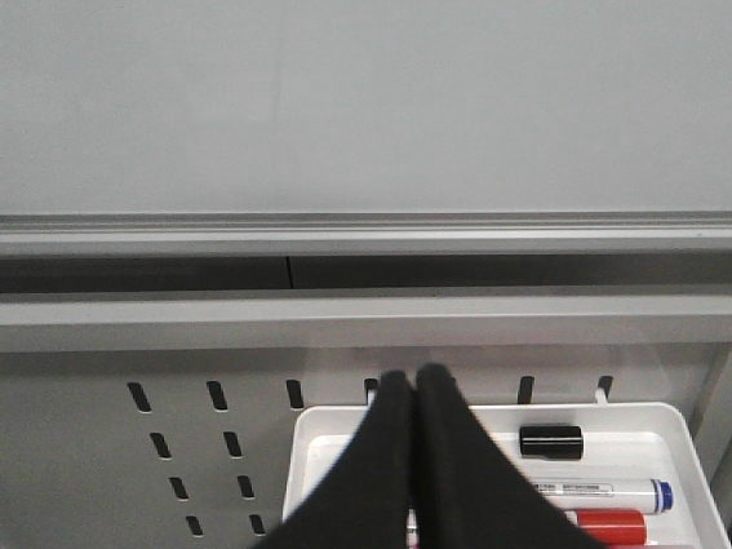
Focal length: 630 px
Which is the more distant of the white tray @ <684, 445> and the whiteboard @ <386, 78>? the white tray
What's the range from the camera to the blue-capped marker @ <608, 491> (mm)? 319 millimetres
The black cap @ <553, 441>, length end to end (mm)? 32 millimetres
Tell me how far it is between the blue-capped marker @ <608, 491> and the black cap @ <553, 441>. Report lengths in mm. 35 millimetres
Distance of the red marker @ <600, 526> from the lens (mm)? 305 millimetres
